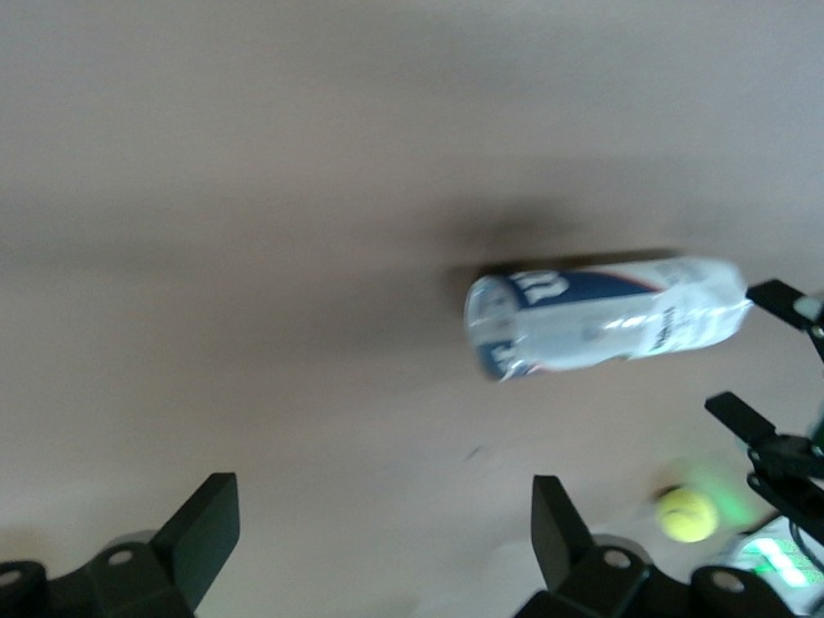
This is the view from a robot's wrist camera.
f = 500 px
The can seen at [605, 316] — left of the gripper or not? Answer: No
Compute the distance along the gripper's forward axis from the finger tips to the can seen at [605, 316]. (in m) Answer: 0.184
